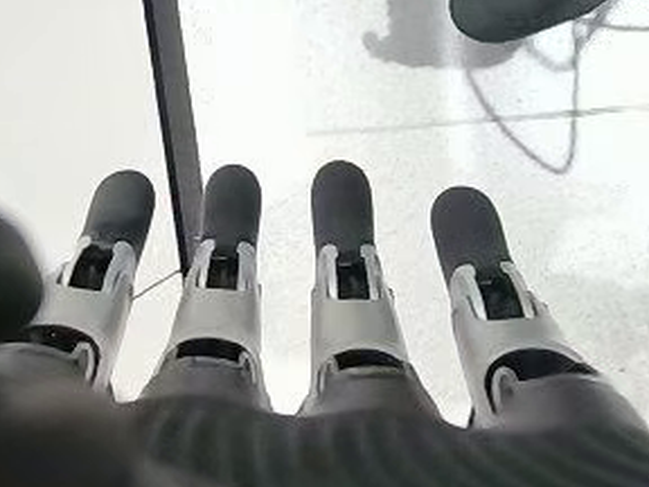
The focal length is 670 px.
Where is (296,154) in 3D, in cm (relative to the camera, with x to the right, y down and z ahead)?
(-2.5, -7.7, 57.7)

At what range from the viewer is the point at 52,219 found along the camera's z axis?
0.416 metres

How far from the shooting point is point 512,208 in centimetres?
56.3

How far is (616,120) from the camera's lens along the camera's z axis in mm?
534

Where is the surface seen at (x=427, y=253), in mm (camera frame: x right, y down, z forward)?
(83, 7, 575)

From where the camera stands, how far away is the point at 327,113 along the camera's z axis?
0.564 meters

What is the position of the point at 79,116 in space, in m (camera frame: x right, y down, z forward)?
(-0.168, -0.088, 0.440)

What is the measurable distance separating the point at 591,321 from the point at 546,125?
0.161 meters

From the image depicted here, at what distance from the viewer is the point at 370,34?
1.785 ft

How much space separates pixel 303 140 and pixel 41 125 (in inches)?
9.17

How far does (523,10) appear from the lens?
0.505 meters

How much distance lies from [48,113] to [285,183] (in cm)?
22.5

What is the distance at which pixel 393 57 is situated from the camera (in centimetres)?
54.6

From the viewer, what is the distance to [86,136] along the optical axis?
17.53 inches

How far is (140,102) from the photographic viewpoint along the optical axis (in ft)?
1.643
